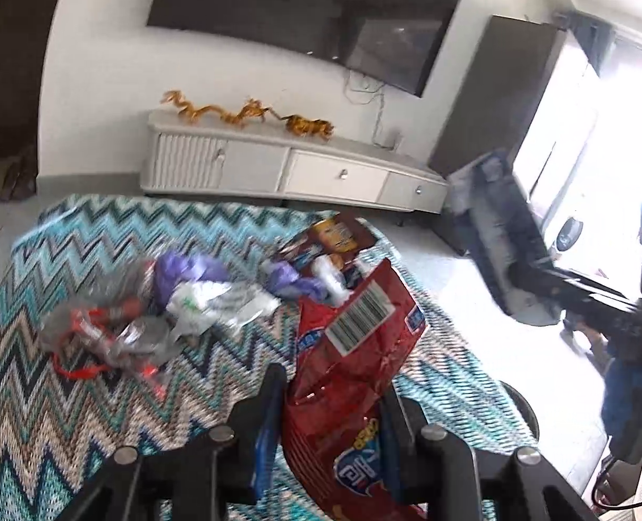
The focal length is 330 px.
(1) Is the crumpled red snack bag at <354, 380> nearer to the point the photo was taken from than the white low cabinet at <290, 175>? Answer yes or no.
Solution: Yes.
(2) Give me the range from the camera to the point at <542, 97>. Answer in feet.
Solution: 5 feet.
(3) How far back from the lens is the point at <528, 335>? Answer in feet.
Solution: 5 feet.
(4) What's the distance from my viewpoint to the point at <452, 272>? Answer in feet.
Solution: 6 feet.
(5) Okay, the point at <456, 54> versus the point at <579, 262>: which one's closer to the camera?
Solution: The point at <456, 54>.
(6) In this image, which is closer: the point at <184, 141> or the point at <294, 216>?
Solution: The point at <294, 216>.
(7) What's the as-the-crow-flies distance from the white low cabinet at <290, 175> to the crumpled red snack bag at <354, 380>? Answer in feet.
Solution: 5 feet.
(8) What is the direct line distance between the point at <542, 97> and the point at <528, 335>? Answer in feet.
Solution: 5 feet.
